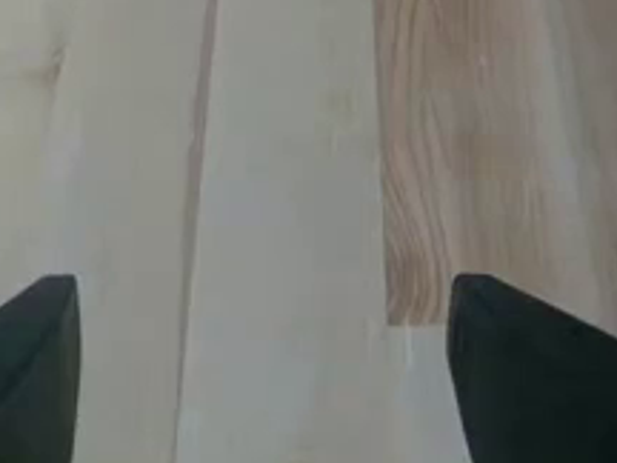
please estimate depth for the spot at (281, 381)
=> Approx. 201 mm
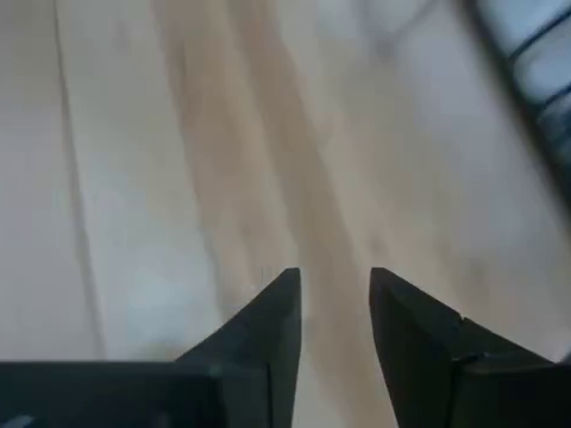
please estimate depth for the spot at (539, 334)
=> Approx. 273 mm
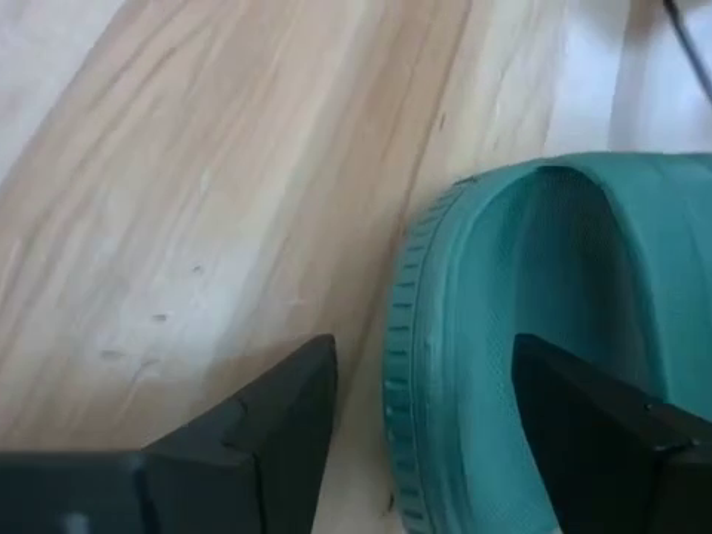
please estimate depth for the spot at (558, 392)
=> Approx. 82 mm
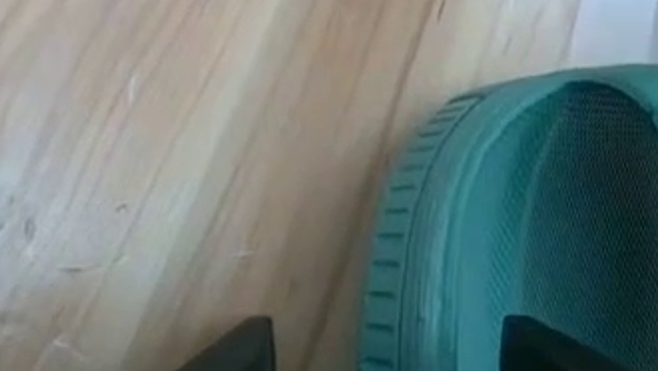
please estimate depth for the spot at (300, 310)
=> Approx. 118 mm
